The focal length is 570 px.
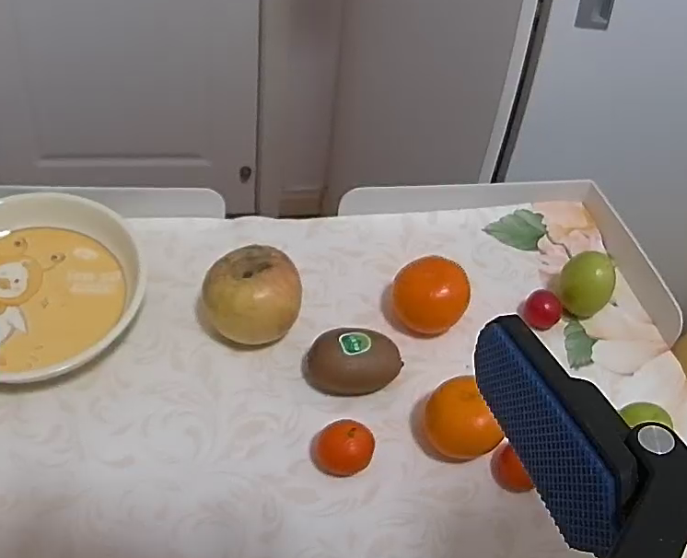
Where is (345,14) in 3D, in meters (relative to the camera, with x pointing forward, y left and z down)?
(1.173, -0.018, -0.587)

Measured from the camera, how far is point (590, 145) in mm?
619

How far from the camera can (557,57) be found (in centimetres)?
52.1

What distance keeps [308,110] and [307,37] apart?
8.13 inches

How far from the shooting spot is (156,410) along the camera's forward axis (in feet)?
1.19

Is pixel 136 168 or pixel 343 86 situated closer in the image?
pixel 343 86

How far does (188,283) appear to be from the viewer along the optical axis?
44.4cm

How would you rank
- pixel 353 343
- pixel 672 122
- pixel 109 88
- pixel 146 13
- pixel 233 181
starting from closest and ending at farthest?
pixel 353 343 → pixel 672 122 → pixel 146 13 → pixel 109 88 → pixel 233 181

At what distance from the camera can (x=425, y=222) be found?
0.53 m

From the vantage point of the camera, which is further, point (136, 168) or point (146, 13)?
point (136, 168)

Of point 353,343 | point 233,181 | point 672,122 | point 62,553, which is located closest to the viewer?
point 62,553

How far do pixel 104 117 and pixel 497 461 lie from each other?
1.28 m

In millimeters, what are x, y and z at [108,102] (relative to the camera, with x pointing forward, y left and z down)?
(1269, 581, -428)

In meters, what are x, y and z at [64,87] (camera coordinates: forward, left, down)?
(1.211, 0.681, -0.455)

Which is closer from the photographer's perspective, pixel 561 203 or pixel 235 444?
pixel 235 444

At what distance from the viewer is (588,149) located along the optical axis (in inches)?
24.51

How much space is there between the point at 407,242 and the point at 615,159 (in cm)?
33.4

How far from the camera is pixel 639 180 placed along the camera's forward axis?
68.4cm

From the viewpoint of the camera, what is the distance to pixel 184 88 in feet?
4.21

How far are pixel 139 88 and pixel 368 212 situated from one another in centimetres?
98.5

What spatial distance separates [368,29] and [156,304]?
2.576 feet

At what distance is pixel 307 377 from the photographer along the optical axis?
401 mm

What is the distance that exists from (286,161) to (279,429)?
1216 mm
